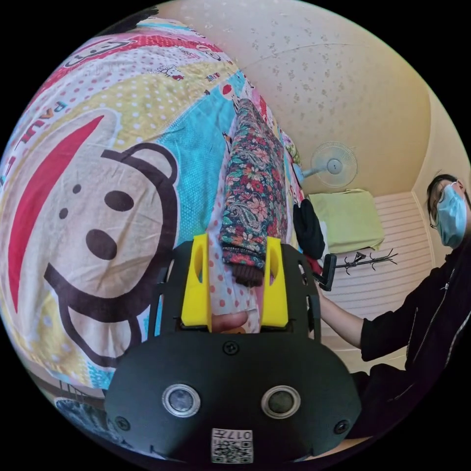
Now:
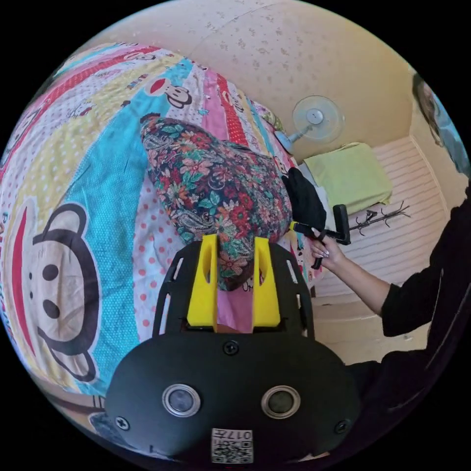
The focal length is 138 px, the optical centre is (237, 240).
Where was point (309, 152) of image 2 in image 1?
[316, 189]
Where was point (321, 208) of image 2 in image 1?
[321, 239]
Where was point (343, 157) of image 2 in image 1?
[345, 200]
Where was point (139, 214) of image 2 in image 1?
[218, 193]
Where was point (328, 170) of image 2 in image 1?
[329, 209]
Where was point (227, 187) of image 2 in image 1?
moved
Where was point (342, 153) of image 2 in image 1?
[344, 196]
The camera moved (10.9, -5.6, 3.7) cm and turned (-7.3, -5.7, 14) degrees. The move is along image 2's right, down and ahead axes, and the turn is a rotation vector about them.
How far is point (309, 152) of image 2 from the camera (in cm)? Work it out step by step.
Match in image 1: (316, 189)
Lens distortion: too large to triangulate
Estimated depth ≈ 160.2 cm
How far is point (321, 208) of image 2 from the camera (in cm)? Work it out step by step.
Match in image 1: (321, 239)
Lens distortion: too large to triangulate
Estimated depth ≈ 59.6 cm
